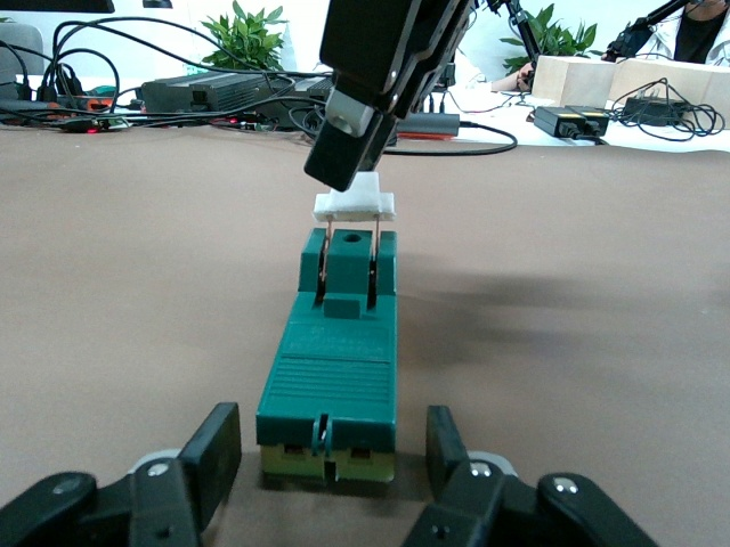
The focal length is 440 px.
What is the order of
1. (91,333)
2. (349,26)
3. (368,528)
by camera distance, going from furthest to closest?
(91,333) → (349,26) → (368,528)

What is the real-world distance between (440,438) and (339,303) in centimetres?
6.7

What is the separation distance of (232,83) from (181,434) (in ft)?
2.12

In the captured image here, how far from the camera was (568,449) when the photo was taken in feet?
0.52

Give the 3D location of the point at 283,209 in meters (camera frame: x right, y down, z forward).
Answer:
(-0.070, -0.057, 0.365)

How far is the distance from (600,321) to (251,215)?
0.841 ft

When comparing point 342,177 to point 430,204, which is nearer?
point 342,177

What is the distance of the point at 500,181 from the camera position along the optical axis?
0.45m

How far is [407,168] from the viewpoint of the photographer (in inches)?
18.90

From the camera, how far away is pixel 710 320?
0.23 meters

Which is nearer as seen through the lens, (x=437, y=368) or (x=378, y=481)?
(x=378, y=481)

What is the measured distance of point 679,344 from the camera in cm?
21.6

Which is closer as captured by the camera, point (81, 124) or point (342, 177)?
point (342, 177)

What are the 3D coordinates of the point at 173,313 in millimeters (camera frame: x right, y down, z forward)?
(-102, 19, 230)

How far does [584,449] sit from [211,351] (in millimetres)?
160

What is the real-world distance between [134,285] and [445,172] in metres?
0.32

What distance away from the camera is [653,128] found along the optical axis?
2.390ft

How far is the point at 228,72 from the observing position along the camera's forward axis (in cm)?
79.0

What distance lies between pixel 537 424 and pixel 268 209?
0.27 meters

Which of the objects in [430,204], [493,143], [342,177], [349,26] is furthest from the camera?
[493,143]

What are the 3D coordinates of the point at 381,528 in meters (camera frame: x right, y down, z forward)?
(0.004, 0.076, 0.133)

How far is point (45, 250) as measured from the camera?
291 millimetres

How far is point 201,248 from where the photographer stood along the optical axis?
0.30 metres
